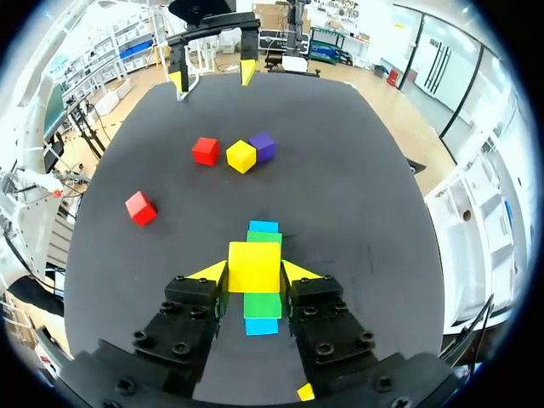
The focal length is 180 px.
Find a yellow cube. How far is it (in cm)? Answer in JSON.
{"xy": [240, 153], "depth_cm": 23.8}
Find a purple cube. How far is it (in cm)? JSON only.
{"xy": [265, 144], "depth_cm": 24.9}
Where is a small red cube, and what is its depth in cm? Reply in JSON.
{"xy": [142, 212], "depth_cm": 19.6}
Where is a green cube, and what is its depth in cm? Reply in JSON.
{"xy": [259, 305], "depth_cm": 12.3}
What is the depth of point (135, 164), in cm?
26.5
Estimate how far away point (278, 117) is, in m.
0.33
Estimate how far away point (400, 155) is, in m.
0.30
